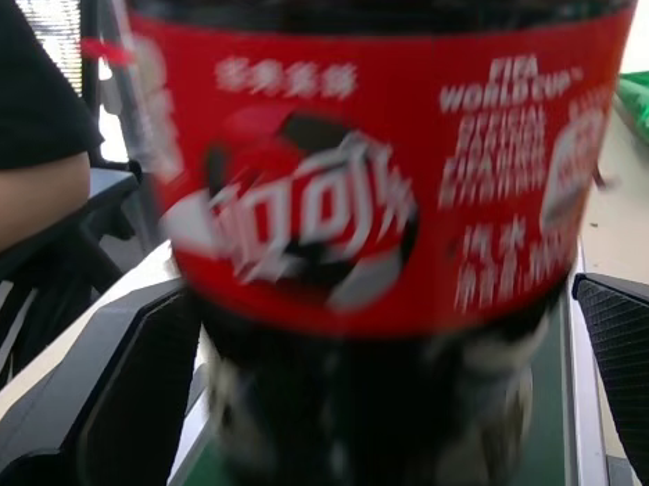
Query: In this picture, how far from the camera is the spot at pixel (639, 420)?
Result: 0.078 metres
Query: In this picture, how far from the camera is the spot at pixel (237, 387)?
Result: 0.088 metres
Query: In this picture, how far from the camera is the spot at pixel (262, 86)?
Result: 0.058 metres
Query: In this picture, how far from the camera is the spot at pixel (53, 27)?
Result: 0.736 metres
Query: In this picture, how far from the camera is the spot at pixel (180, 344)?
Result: 0.085 metres
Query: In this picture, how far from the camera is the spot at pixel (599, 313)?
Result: 0.089 metres
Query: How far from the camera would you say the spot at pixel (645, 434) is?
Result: 0.077 metres
